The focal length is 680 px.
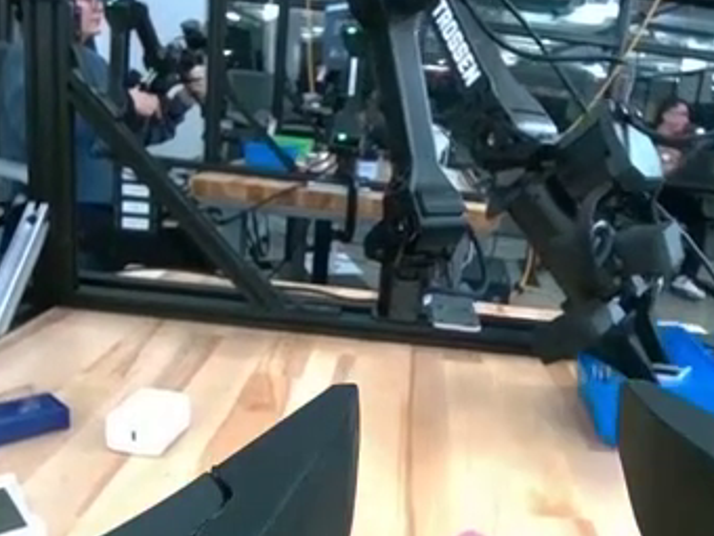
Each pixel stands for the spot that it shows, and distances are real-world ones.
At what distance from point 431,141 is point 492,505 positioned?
384mm

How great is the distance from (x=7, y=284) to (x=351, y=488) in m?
0.66

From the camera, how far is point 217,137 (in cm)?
192.2

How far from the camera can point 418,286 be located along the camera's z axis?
71.9 centimetres

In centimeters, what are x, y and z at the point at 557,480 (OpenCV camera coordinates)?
(14.5, 15.3, 47.3)

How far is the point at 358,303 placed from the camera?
30.24 inches

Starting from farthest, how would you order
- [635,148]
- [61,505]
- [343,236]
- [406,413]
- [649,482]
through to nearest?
[343,236] > [406,413] > [635,148] > [61,505] > [649,482]

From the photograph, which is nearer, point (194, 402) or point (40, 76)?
point (194, 402)

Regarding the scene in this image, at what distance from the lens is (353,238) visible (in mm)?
1672

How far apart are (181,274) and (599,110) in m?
0.53

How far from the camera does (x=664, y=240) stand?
52.6cm

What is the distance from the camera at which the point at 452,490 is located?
45.1 cm

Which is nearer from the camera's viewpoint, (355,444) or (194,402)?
(355,444)

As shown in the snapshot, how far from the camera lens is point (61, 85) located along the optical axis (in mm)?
692

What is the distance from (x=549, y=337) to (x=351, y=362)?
0.20 metres

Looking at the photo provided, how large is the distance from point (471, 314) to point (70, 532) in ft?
1.57

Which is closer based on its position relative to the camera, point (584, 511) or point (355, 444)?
point (355, 444)

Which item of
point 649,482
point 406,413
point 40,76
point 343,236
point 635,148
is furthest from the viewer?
point 343,236

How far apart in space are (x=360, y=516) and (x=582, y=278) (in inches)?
10.79

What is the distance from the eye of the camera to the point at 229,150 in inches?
77.17

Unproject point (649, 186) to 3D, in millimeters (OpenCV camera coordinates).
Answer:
(231, -65, 517)

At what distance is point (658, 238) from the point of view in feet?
1.73

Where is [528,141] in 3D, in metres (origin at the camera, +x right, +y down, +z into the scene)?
(0.144, -0.105, 0.564)
